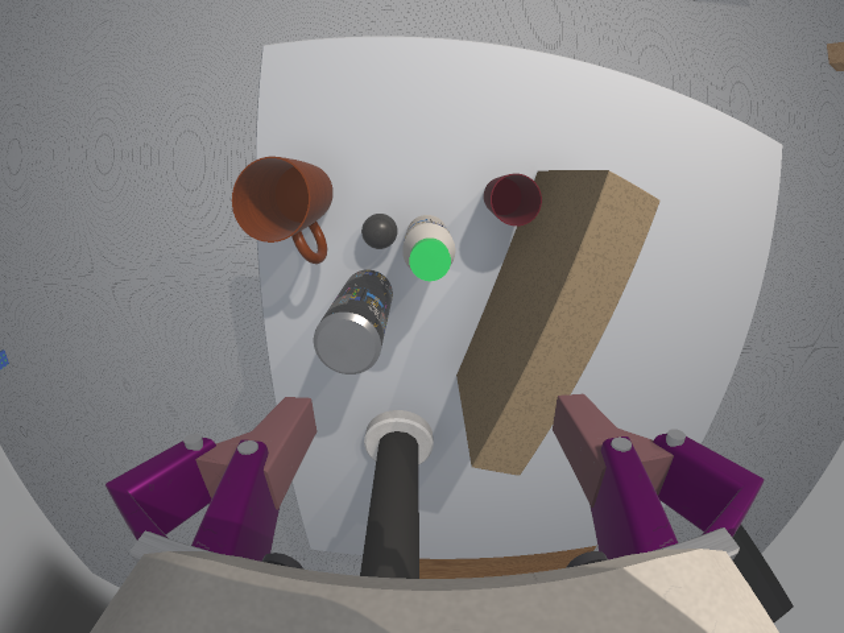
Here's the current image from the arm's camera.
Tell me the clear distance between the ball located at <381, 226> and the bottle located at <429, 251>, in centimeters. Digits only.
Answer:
0.9
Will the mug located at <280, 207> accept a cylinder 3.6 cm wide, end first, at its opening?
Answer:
yes
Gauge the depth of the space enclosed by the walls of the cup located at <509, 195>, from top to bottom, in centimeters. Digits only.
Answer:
5.5
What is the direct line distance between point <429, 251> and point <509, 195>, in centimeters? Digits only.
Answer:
15.0
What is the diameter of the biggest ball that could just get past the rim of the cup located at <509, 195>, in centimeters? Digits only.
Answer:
4.5
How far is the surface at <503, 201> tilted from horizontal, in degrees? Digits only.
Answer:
0
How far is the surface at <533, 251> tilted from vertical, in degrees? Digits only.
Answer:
0
